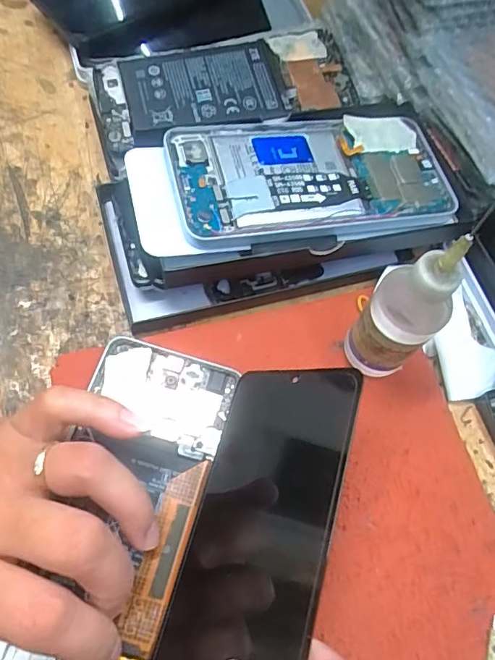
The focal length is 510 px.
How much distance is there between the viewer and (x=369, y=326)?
241 mm

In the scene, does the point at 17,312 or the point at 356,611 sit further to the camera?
the point at 17,312

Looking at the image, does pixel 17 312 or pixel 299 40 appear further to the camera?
pixel 299 40

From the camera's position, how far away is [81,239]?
30.6 cm

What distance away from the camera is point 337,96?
31.7 centimetres

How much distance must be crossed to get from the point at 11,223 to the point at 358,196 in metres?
0.202

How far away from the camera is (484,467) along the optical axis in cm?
27.0

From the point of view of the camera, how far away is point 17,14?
37.0 centimetres

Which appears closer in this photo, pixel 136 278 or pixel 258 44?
pixel 136 278

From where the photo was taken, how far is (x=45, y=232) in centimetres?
30.6

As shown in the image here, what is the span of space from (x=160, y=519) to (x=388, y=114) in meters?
0.263

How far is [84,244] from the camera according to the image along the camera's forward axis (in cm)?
30.5

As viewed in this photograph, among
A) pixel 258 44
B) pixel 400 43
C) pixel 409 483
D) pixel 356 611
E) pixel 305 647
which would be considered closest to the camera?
pixel 305 647

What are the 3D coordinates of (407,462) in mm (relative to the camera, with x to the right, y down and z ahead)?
(82, 68, 263)

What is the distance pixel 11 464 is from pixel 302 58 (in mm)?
286

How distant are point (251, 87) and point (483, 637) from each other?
31.9 centimetres

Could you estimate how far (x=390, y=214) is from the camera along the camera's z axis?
0.281 m

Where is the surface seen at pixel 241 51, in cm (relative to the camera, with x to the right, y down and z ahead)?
(-0.4, -17.5, 32.3)

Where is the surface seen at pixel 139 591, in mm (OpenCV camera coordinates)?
(-47, 113, 222)

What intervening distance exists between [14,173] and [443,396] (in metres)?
0.289

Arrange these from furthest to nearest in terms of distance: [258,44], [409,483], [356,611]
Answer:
[258,44] > [409,483] > [356,611]

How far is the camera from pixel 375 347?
9.74 inches
